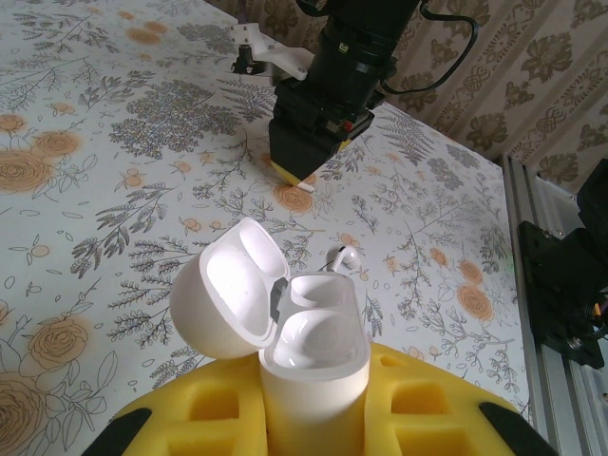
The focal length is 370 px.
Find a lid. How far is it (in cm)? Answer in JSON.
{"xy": [214, 320], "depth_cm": 6.1}
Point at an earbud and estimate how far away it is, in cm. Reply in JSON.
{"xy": [347, 256], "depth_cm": 32.0}
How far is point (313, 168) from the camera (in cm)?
32.2
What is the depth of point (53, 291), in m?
0.219
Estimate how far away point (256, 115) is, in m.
0.439
